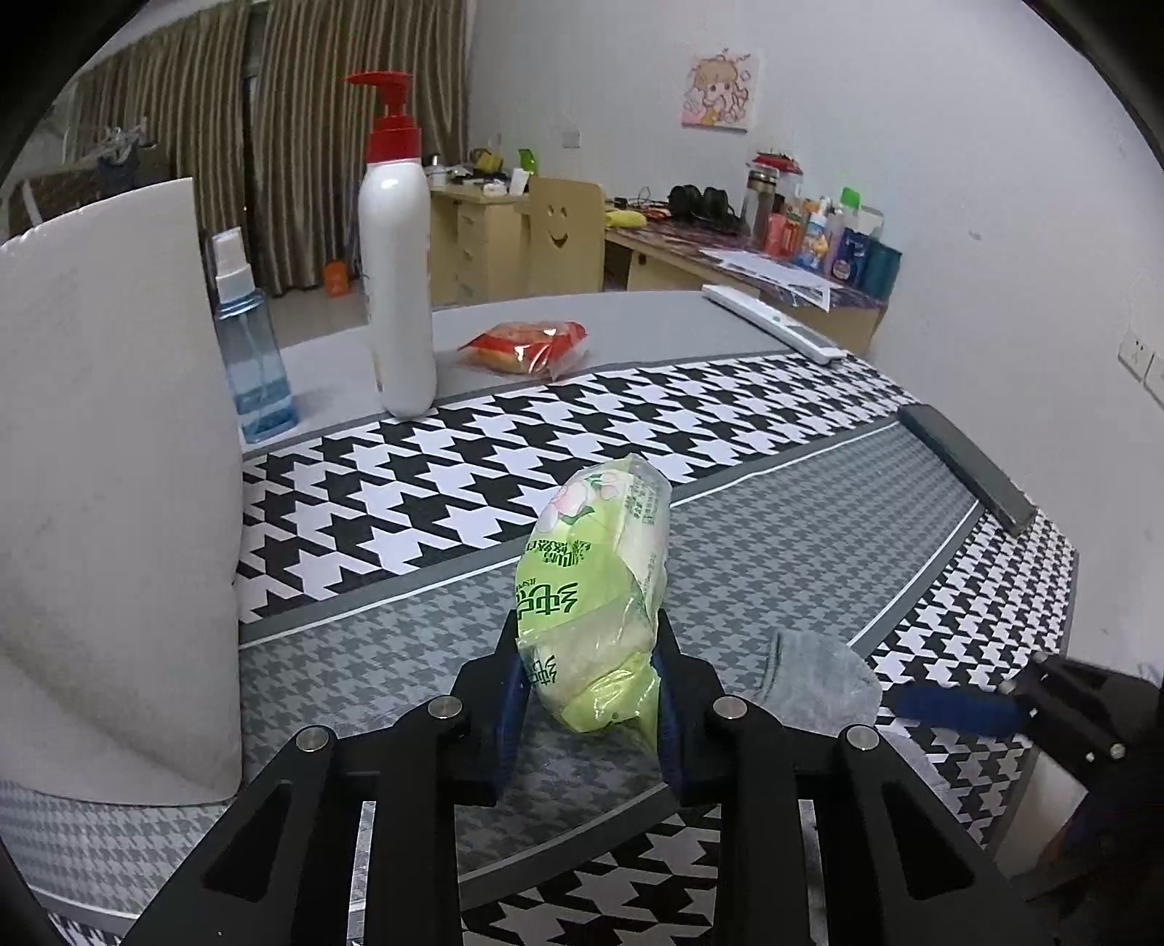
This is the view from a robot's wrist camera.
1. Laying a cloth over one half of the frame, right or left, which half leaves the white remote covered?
right
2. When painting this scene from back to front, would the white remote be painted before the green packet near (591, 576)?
yes
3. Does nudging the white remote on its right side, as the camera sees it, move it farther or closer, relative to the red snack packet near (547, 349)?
closer
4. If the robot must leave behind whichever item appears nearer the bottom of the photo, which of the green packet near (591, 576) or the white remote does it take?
the white remote
